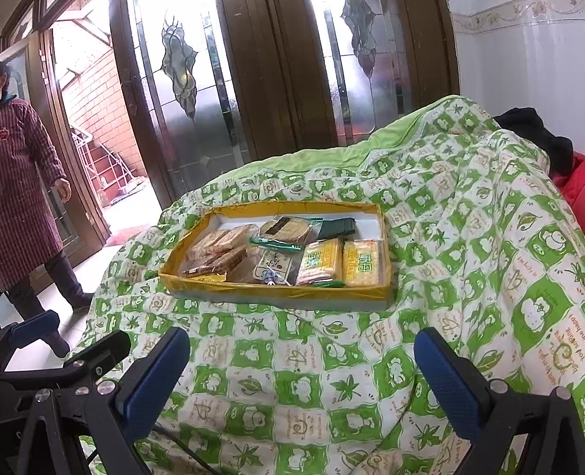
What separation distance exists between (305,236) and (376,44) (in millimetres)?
1005

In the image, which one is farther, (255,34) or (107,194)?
(107,194)

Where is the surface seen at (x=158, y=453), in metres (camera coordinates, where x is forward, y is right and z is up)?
(0.158, -0.124, -0.191)

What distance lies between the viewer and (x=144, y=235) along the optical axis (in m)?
0.428

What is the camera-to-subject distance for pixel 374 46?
0.875m

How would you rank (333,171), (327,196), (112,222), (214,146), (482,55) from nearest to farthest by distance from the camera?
(327,196) → (333,171) → (482,55) → (214,146) → (112,222)

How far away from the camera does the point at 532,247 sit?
0.121 metres

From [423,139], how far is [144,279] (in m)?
0.619

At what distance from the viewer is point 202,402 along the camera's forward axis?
0.693ft

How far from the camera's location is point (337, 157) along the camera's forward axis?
2.250 feet

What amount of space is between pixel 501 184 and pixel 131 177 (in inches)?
175.19

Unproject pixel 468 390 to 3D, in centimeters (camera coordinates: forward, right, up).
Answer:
(5.9, 5.4, -4.7)

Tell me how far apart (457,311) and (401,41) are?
1.126 m

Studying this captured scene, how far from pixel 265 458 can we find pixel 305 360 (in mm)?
107

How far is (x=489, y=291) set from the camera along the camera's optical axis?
182 mm

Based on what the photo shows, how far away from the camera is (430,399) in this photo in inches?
6.67

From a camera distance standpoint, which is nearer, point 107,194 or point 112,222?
point 112,222

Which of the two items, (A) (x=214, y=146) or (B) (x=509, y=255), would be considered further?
(A) (x=214, y=146)

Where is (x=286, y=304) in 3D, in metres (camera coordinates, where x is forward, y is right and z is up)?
(0.299, -0.007, -0.076)

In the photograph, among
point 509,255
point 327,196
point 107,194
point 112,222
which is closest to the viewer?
point 509,255

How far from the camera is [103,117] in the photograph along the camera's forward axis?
3.322 metres

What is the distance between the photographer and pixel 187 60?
1.008 meters

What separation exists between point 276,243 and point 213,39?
1.144 meters
